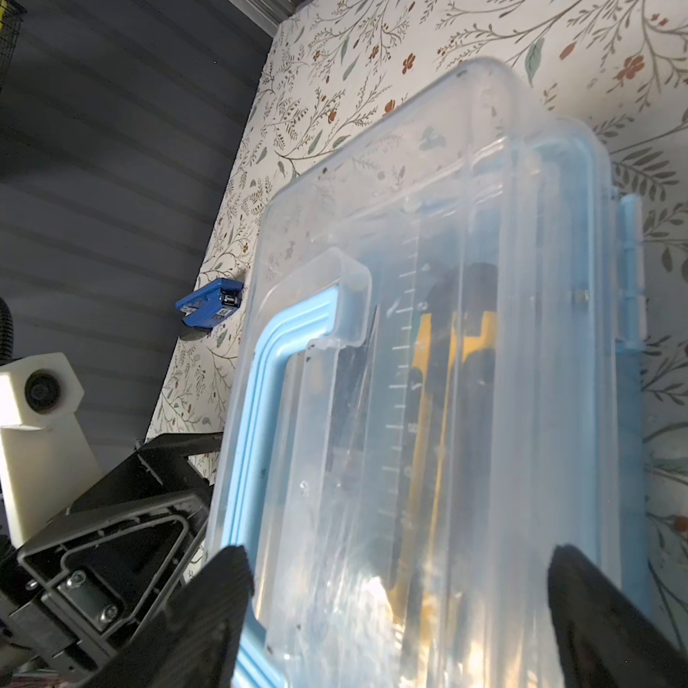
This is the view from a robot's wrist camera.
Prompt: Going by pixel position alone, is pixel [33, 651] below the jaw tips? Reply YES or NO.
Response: YES

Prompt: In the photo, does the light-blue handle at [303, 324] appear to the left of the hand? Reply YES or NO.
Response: YES

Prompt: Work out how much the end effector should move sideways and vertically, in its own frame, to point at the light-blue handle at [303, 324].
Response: 37 mm left, then 21 mm up

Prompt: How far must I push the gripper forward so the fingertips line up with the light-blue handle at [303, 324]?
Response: 88 mm

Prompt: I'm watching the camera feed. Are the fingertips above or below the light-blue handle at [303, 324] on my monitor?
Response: below

